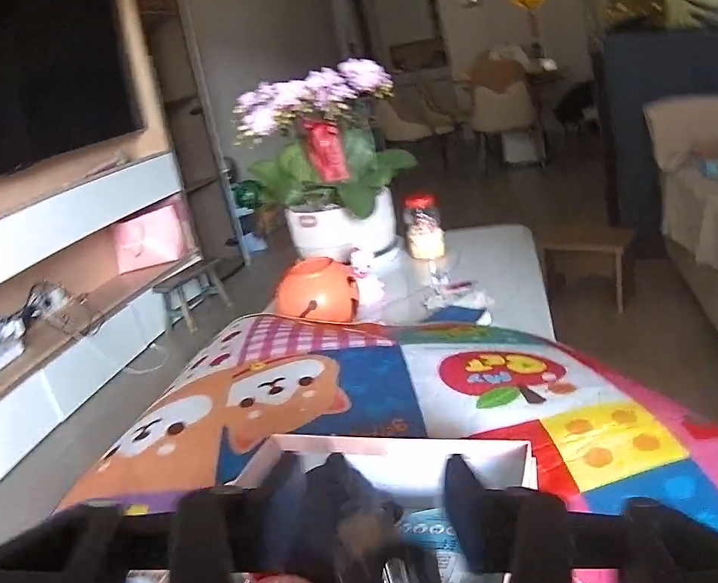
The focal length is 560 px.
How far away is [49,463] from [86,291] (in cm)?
96.5

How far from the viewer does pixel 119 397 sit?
1.910 meters

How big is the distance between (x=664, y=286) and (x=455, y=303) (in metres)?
1.158

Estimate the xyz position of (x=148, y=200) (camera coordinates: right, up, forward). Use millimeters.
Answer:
(-969, 428, 2448)

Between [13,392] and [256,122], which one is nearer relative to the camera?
[256,122]

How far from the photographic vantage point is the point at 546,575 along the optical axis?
6.5cm

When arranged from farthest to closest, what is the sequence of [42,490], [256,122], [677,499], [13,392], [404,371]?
1. [13,392]
2. [42,490]
3. [256,122]
4. [404,371]
5. [677,499]

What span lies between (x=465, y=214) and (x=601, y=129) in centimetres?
107.9

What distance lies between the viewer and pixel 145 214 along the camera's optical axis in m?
2.468

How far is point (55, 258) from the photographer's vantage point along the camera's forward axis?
2168 mm

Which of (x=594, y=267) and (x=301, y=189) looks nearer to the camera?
(x=301, y=189)

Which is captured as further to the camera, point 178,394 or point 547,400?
point 178,394

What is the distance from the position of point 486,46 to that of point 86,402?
499.1 centimetres

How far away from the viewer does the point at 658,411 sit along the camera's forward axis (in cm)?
43.6

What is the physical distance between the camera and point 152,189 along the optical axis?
96.93 inches

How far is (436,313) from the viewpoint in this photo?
1010 mm

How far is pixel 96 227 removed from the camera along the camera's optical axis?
7.022 ft

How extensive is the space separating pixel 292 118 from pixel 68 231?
1.247 m

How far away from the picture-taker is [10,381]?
1629mm

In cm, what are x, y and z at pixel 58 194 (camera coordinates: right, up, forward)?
(-116.8, 39.3, 194.6)

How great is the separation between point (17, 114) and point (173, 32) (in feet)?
3.803

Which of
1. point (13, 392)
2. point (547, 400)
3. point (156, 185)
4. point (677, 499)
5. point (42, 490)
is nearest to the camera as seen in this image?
point (677, 499)

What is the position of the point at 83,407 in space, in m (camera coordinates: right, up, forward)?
(-1.032, -0.418, 1.891)
